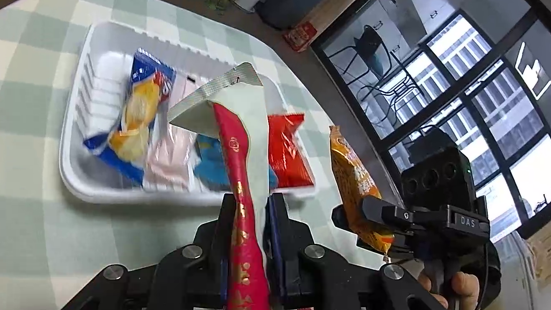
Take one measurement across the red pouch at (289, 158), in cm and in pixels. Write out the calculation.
Real span ≈ 9.2 cm
Edges: (283, 114), (293, 187)
Span in pixels = √((293 − 283)² + (187 − 114)²) = 74 px
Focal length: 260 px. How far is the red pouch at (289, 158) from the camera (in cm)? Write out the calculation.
Distance from the camera = focal length × real span ÷ span in pixels = 260 × 9.2 ÷ 74 = 32.3 cm
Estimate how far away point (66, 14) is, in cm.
26.2
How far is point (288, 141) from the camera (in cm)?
30.8
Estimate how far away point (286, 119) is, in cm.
32.6
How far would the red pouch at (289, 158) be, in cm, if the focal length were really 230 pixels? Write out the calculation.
Distance from the camera = focal length × real span ÷ span in pixels = 230 × 9.2 ÷ 74 = 28.6 cm
